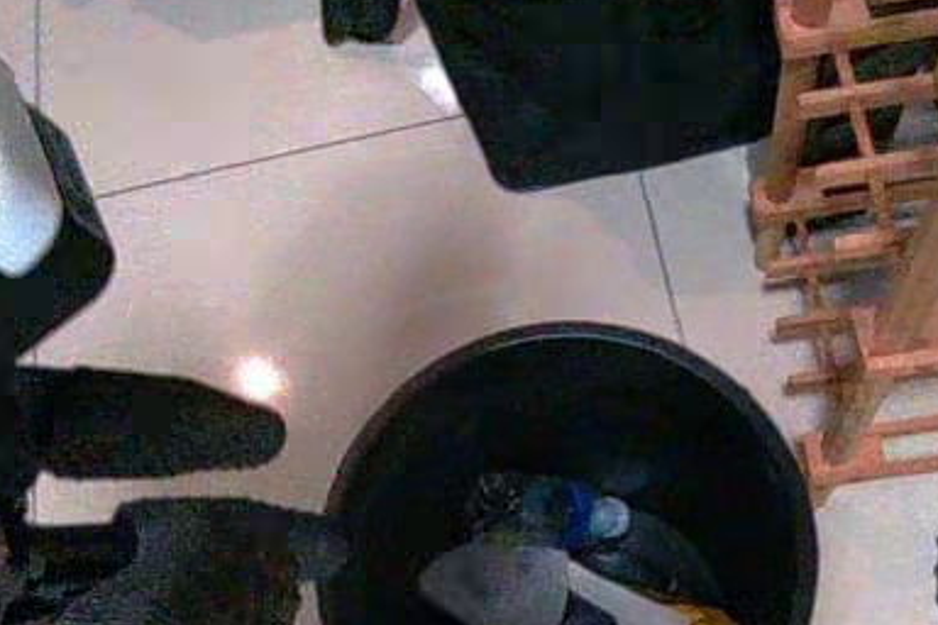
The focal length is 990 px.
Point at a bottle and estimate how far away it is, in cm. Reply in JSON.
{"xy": [526, 509], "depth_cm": 64.3}
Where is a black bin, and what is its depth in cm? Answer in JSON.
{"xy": [396, 504], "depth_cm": 56.0}
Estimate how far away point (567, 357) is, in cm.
53.0
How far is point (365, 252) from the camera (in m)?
0.80
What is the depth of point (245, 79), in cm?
86.7
